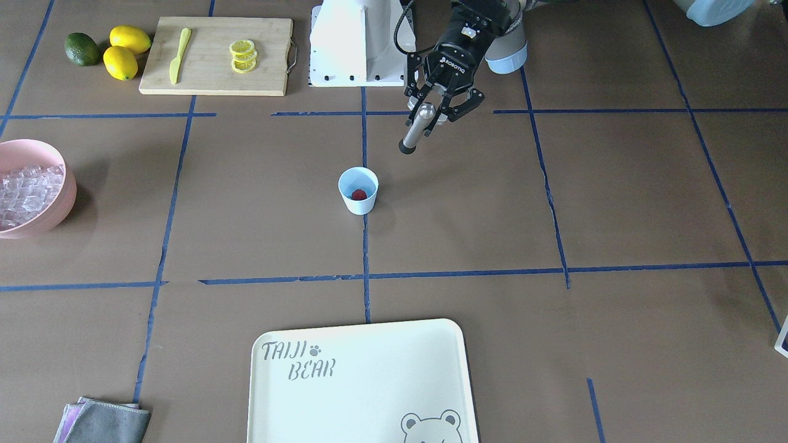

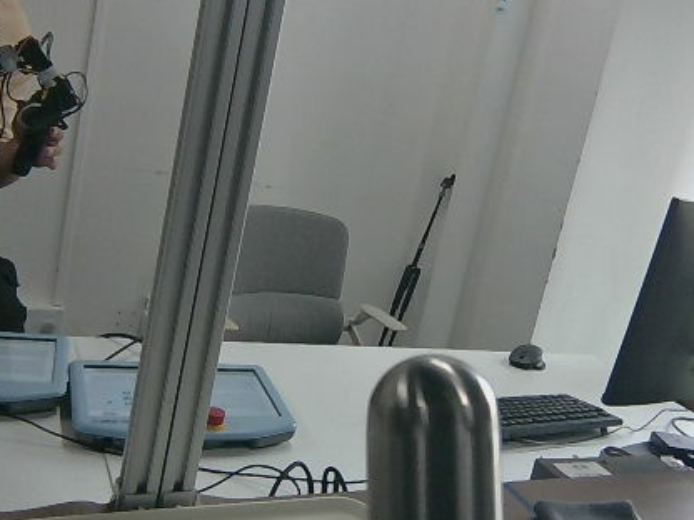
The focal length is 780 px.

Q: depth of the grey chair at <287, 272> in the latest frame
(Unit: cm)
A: Approx. 229 cm
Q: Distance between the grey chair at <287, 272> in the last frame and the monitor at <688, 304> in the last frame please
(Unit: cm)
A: Approx. 133 cm
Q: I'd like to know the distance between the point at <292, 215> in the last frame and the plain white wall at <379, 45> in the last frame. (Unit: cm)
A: Approx. 88 cm
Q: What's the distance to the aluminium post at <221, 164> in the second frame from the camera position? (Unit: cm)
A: Approx. 63 cm
